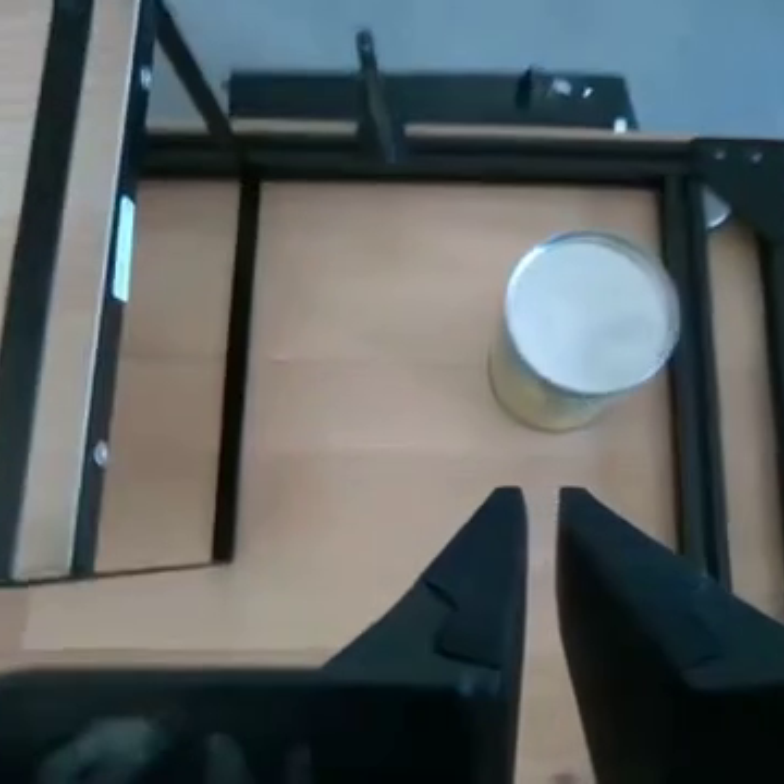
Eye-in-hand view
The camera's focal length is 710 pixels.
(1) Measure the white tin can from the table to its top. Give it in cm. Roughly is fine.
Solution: The white tin can stands 9 centimetres high.
